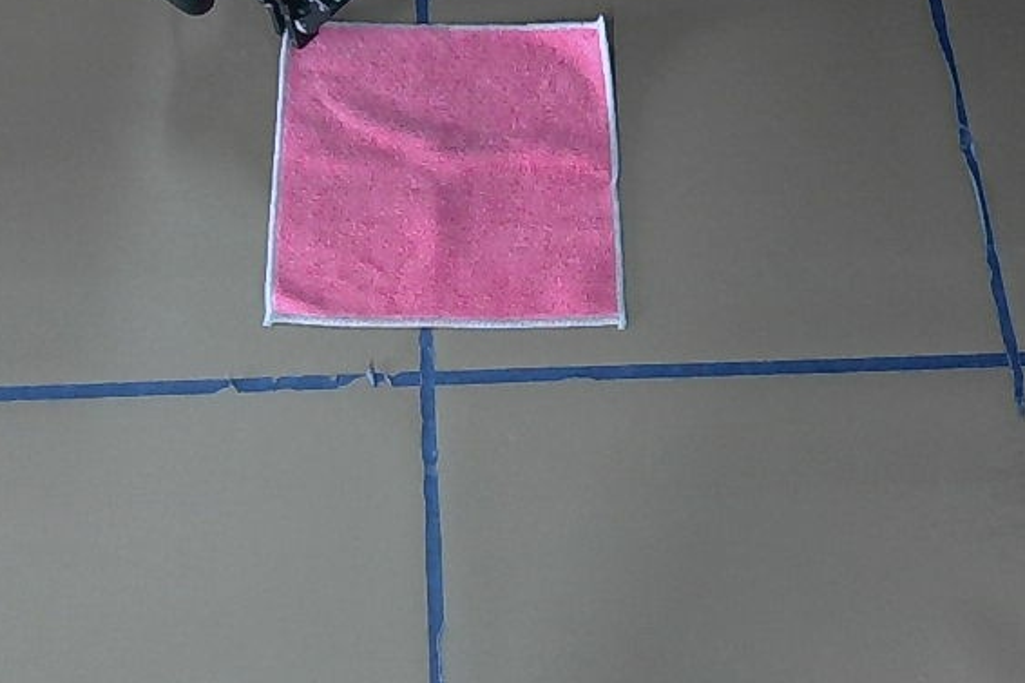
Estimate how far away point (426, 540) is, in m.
0.791
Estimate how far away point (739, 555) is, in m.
0.798
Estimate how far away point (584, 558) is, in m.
0.789
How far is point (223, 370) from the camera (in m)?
0.835
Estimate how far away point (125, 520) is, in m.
0.788
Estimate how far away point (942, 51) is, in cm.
96.3
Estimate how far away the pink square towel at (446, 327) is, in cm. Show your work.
Endpoints: (267, 327), (625, 327)
Actual size ≈ 24.3 cm
Size in the image = 625 - 267 = 358 px
Focal length ≈ 1250 px
Distance = focal length × actual size / size in the image = 1250 × 24.3 / 358 = 84.8 cm
